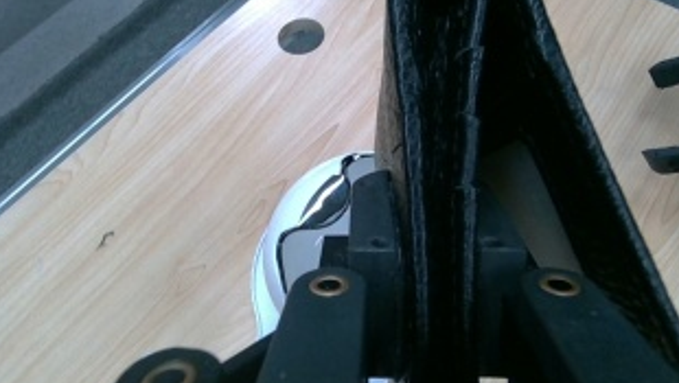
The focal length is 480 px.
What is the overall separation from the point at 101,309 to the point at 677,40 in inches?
22.61

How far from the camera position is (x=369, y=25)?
0.48 m

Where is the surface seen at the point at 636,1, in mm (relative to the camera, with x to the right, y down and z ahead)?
(304, -196, 462)

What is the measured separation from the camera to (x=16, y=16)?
1.29m

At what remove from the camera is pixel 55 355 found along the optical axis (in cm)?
37.8

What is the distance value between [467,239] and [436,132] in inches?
0.86

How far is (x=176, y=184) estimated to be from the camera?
1.410ft

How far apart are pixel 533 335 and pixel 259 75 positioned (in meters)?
0.44

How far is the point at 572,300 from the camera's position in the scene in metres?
0.07

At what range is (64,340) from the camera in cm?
38.2

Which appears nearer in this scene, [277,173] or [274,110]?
[277,173]

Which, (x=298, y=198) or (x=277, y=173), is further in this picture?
(x=277, y=173)

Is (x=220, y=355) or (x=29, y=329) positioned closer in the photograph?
(x=220, y=355)

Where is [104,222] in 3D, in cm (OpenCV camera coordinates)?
(-20.4, 2.6, 42.2)

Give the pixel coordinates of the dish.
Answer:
(316, 228)

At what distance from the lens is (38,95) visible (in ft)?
3.84

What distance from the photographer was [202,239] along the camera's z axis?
40.5 centimetres

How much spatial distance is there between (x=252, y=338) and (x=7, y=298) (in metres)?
0.21

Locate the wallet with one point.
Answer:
(450, 119)
